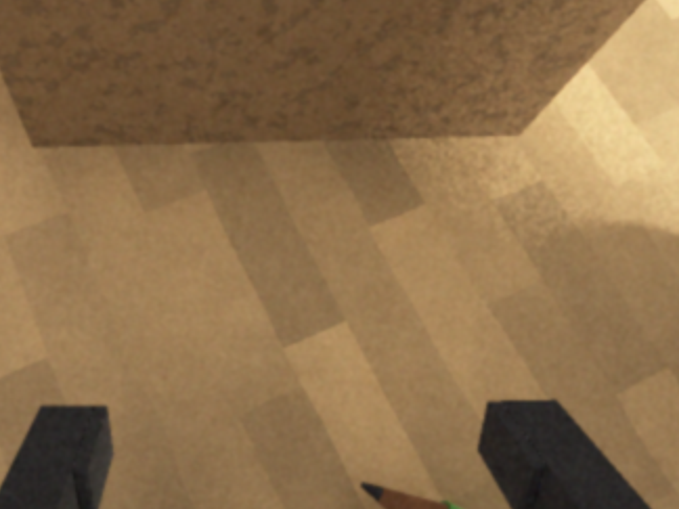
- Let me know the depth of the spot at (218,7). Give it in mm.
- It's 115 mm away.
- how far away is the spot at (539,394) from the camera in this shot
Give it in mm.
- The depth is 151 mm.
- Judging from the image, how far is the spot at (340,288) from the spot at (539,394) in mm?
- About 53 mm, straight-line.
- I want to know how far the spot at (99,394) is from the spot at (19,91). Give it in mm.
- Somewhere around 69 mm.
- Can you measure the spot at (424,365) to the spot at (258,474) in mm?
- ~47 mm
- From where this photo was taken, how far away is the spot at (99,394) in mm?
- Around 124 mm.
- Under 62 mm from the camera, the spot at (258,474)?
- no
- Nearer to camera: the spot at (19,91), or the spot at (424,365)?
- That would be the spot at (19,91).
